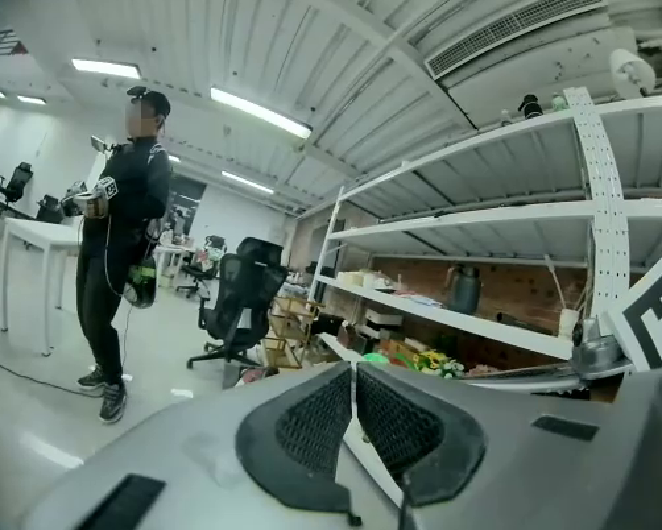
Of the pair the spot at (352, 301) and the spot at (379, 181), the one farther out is the spot at (352, 301).
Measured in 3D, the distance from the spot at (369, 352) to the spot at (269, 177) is 4.46 meters.
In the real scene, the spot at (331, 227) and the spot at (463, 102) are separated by 1.62 meters, point to point.
